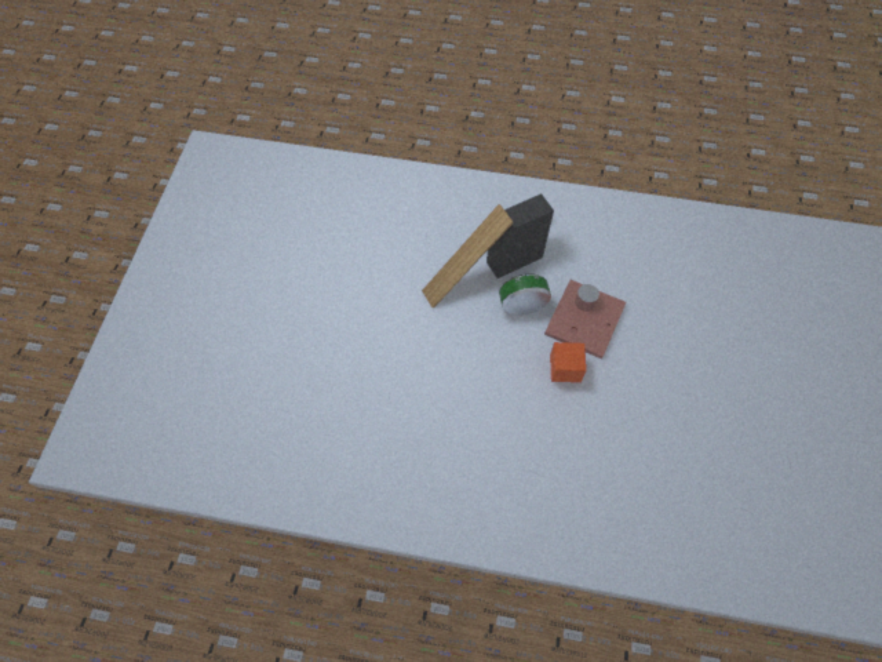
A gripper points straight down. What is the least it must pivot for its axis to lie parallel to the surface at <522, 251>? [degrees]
Roughly 0 degrees.
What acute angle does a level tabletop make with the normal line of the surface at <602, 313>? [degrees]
Roughly 89 degrees.
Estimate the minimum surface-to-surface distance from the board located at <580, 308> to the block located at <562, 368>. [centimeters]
Roughly 1.1 cm.
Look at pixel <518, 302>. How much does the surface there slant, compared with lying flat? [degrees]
Roughly 89 degrees.
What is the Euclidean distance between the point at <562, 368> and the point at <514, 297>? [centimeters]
Roughly 14.2 cm.
